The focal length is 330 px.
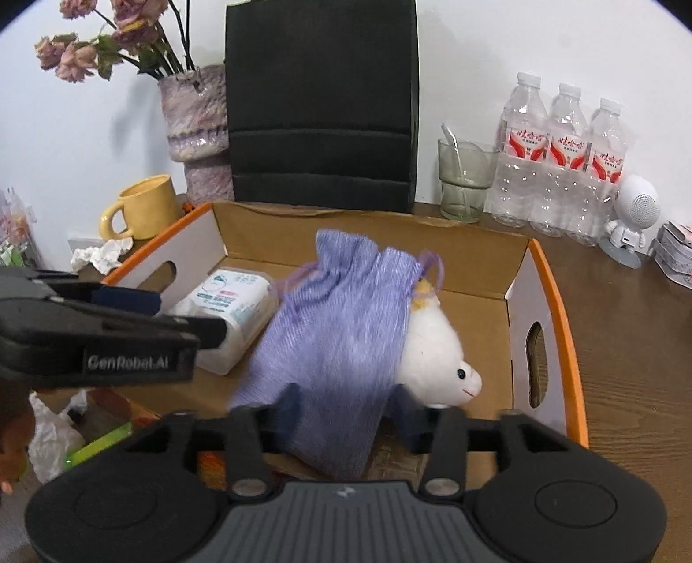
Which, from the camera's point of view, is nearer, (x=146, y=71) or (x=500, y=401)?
(x=500, y=401)

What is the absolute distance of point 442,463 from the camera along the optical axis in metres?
0.061

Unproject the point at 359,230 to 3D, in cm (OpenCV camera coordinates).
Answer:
(1.3, -4.6, 29.9)

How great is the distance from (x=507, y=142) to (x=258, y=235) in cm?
33.4

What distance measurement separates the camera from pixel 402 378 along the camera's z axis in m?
0.176

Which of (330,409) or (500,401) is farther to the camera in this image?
(500,401)

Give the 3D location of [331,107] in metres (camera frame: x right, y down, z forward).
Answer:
(-0.018, -0.212, 0.359)

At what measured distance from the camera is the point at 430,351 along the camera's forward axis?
7.33 inches

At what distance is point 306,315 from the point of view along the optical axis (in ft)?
0.621

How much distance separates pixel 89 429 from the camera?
176 mm

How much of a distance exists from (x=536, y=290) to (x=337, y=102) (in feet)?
0.985

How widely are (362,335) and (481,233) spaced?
15.2 centimetres

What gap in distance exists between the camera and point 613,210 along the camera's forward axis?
359mm

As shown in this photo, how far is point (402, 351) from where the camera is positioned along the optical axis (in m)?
0.184

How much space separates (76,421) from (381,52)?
464 millimetres

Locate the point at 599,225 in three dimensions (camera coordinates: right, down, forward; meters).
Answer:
(0.384, -0.096, 0.384)

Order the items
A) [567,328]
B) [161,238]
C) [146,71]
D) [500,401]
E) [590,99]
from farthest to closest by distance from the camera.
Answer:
[146,71]
[590,99]
[161,238]
[500,401]
[567,328]

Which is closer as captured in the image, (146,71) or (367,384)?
(367,384)

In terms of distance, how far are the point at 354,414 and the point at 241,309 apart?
11.5cm

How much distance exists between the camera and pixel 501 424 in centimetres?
7.8

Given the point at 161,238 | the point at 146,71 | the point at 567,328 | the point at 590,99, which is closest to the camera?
the point at 567,328

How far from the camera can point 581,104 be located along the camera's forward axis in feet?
1.079

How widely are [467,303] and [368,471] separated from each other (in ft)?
0.592
